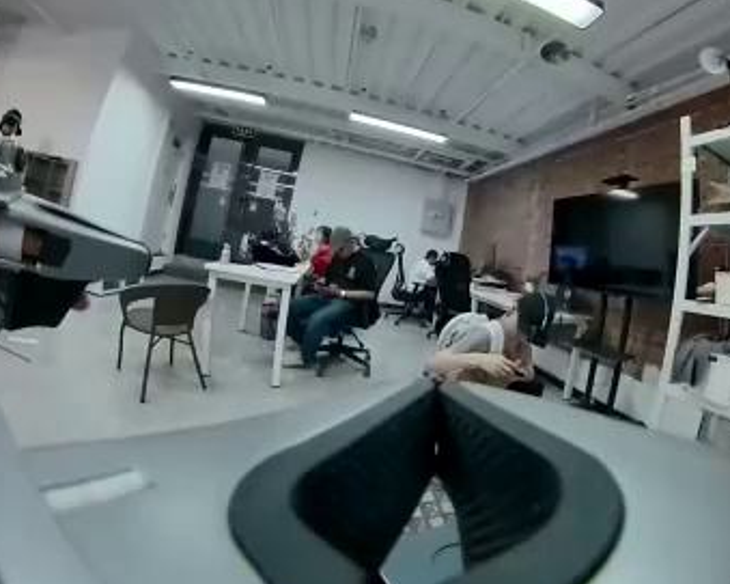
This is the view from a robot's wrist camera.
> Which is closest to the camera between the surface at [197, 419] and the surface at [485, 126]?
[1] the surface at [485, 126] [2] the surface at [197, 419]
2
> Which of these is closer to the viewer: the surface at [664, 35] or the surface at [408, 76]?
[1] the surface at [408, 76] [2] the surface at [664, 35]
2
> Need to know if the surface at [315, 386] is further from the camera than the surface at [397, 72].
[1] No [2] Yes
1
> In the actual world, the surface at [408, 76] is how far from the surface at [485, 126]?
[1] 259 centimetres [2] 138 centimetres [3] 73 centimetres [4] 39 centimetres
2
> Check whether the distance from the camera to the surface at [259, 162] is below 340 centimetres.
[1] No [2] Yes
1
